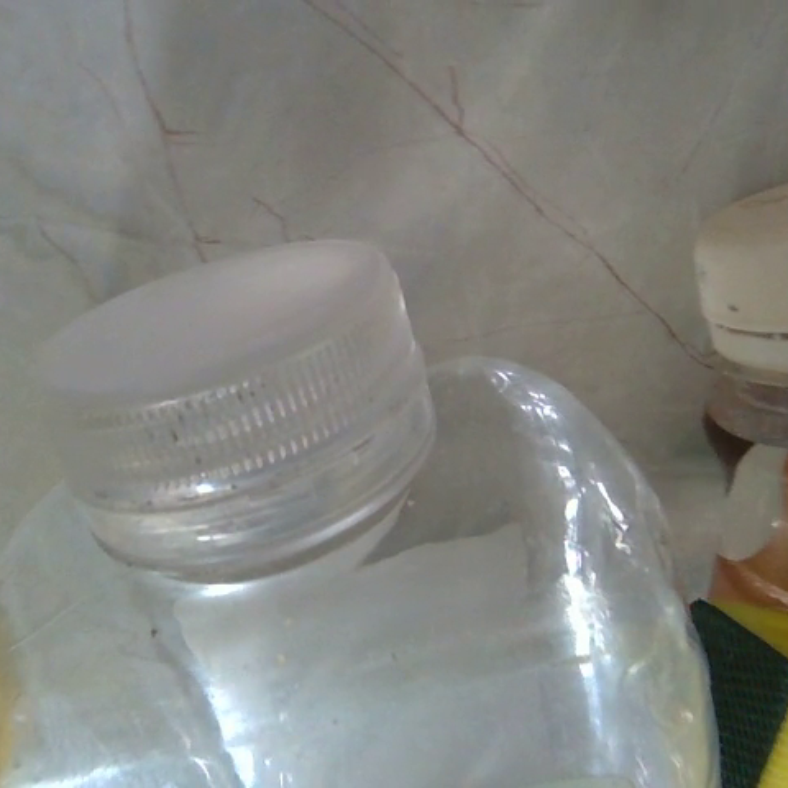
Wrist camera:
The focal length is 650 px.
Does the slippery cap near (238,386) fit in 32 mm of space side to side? No
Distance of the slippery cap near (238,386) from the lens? 84 mm
